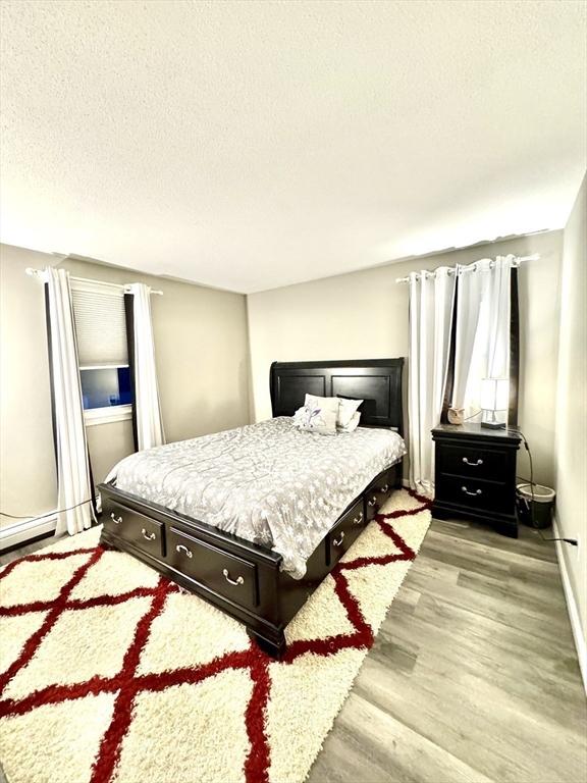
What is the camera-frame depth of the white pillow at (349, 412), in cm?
334.0
